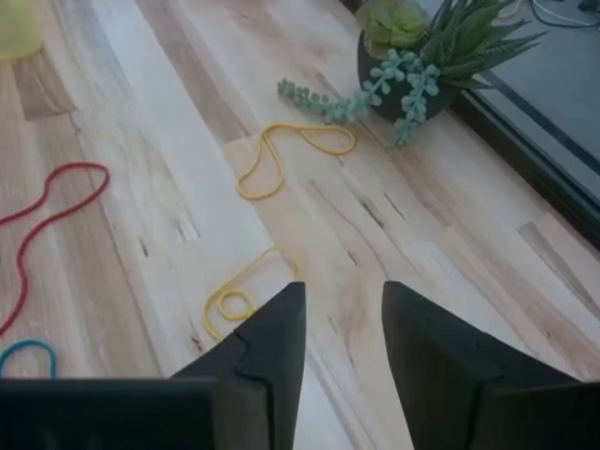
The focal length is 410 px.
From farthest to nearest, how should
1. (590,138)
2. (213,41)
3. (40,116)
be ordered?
1. (590,138)
2. (213,41)
3. (40,116)

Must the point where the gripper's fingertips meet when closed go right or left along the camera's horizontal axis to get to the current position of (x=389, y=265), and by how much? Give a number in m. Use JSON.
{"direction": "right", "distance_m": 0.051}

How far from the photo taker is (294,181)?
0.324 meters

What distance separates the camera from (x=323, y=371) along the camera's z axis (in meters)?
0.241

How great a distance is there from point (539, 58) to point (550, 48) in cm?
14.5

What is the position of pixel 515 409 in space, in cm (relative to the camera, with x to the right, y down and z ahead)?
(2.7, 2.3, 5.0)

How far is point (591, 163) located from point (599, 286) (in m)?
1.714

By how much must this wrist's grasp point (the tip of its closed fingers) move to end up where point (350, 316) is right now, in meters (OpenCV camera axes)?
(0.020, 0.040, 0.154)

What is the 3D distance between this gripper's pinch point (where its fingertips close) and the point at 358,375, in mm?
152

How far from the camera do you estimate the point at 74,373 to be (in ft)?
0.747

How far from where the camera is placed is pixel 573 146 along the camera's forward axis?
5.554 feet

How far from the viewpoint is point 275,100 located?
1.239 ft

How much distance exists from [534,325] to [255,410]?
11.00 inches

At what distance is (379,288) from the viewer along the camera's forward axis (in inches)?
10.90

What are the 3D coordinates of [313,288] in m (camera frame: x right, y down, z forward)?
(0.009, 0.042, 0.272)

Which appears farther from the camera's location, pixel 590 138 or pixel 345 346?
pixel 590 138

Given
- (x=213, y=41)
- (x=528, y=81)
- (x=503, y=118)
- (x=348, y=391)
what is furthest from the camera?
(x=528, y=81)

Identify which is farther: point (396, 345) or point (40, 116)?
point (40, 116)

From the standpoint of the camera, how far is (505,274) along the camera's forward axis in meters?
0.293

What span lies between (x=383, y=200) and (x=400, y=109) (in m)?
0.080

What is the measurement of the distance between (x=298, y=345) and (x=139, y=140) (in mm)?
297

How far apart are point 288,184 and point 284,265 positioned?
7.3cm

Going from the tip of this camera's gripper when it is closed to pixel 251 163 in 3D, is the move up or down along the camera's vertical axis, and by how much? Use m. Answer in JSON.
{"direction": "up", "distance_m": 0.069}

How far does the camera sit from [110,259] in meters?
0.270

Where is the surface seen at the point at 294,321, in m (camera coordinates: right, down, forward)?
(-0.001, 0.019, 0.080)

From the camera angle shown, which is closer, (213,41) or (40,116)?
(40,116)

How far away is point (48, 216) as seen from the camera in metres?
0.284
